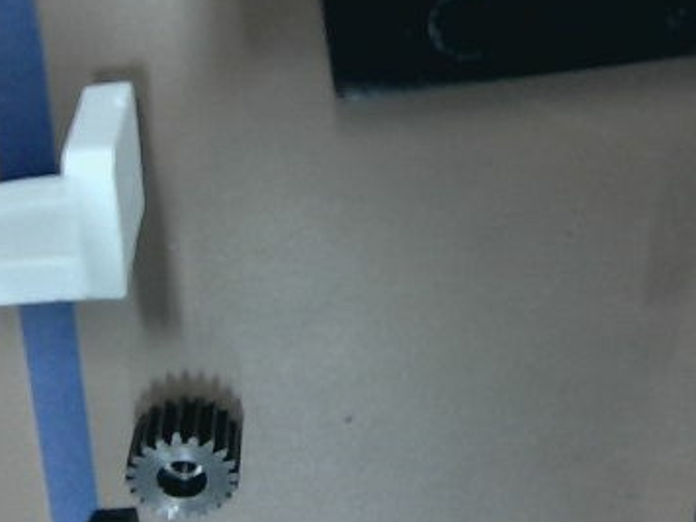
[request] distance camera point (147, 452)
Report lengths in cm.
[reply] 17.2 centimeters.
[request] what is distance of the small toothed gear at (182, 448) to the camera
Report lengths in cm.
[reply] 17.2 centimeters.
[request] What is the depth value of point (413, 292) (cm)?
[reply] 17.0 centimeters.
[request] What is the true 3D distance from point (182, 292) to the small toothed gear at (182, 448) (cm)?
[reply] 3.0 centimeters.
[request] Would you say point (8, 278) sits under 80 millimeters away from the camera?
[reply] No.
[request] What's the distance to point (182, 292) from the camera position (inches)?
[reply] 6.6 inches.
